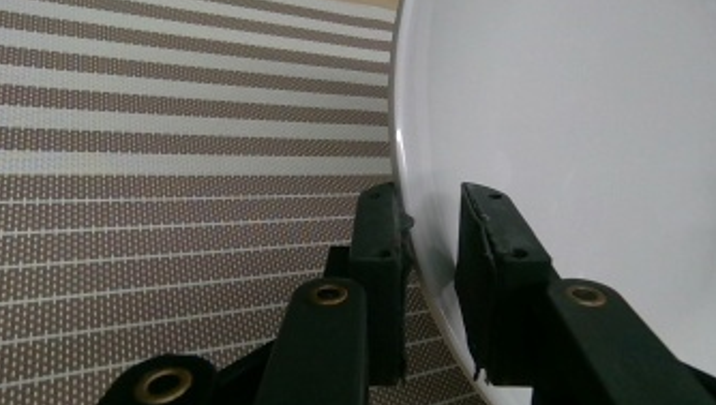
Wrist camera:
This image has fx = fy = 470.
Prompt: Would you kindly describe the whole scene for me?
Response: A smooth white plate fills much of the right side, and a woven mat with brown and pale stripes lies on the left. Two black gripper jaws reach in from the bottom, one on each side of the plate's rim.

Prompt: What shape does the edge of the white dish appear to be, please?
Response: Curved, like a circle.

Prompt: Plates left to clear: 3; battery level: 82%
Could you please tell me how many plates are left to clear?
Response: There are 3 plates left to clear.

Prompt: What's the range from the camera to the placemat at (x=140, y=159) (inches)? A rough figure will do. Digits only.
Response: 8

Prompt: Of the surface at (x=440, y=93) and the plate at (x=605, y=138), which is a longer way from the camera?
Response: plate at (x=605, y=138)

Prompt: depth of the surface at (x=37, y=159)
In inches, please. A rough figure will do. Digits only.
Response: 7

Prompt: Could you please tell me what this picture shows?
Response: It shows a black gripper with its two jaws on either side of the rim of a white plate, above a striped woven mat.

